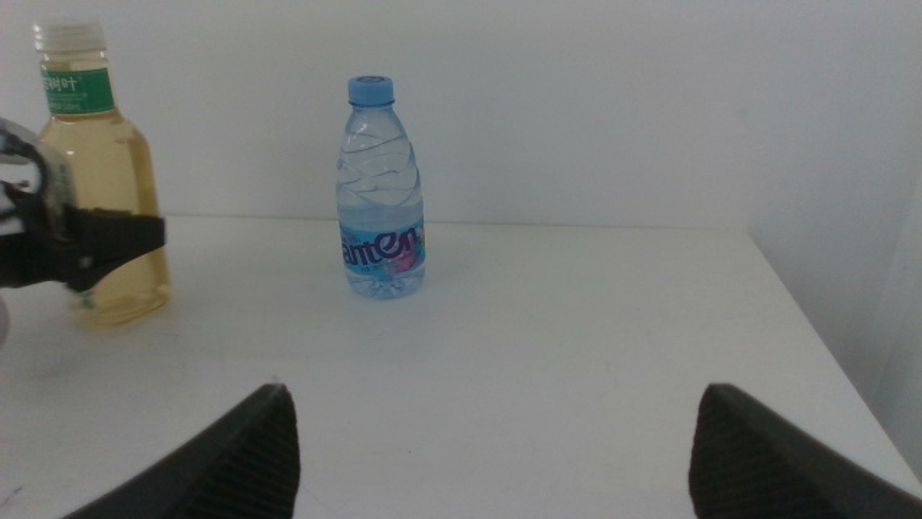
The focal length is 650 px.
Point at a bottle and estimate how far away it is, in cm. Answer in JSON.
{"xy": [379, 196], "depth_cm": 48.0}
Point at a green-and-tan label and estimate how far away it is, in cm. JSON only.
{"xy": [78, 88], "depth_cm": 42.0}
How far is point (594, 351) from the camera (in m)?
0.45
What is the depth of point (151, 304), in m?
0.50
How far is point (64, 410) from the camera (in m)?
0.40
